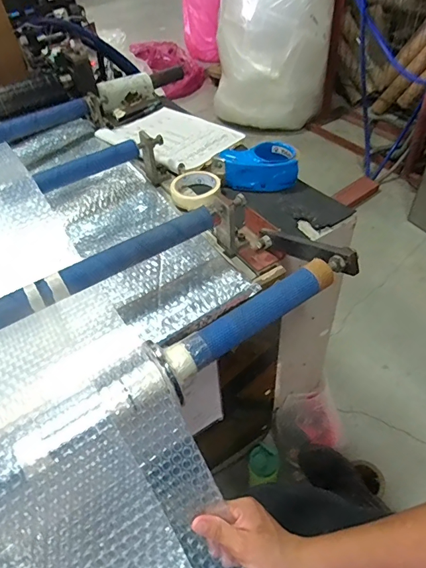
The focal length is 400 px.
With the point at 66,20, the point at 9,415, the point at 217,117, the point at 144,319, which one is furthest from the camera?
the point at 217,117

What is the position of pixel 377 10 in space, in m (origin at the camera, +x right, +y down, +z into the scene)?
(0.947, -1.582, 2.347)

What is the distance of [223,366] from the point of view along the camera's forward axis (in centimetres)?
73.5

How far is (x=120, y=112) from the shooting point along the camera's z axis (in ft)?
3.432

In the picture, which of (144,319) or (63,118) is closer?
(144,319)

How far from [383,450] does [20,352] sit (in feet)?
3.552

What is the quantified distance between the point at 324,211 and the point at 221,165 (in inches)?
8.30

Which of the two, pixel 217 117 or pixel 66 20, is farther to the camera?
pixel 217 117

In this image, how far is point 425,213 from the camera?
178.4 cm

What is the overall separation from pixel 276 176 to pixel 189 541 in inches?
23.17

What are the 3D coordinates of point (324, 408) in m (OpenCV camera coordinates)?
(0.270, 0.301, 0.989)

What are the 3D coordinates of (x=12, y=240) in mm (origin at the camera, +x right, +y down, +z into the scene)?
(-300, -65, 593)

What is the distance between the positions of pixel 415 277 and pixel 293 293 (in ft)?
4.212

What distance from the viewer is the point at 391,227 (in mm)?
1824

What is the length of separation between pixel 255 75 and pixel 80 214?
183.8 cm

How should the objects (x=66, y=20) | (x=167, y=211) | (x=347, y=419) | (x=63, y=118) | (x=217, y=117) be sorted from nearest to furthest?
(x=167, y=211)
(x=63, y=118)
(x=66, y=20)
(x=347, y=419)
(x=217, y=117)

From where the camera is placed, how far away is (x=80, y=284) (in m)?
0.517

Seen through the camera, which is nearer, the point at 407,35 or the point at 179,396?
the point at 179,396

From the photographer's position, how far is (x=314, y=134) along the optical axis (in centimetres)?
238.3

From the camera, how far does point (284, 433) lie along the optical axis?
108.8cm

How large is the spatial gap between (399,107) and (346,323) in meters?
1.602

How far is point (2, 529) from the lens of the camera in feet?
1.148

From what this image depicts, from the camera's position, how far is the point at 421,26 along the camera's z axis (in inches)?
85.31
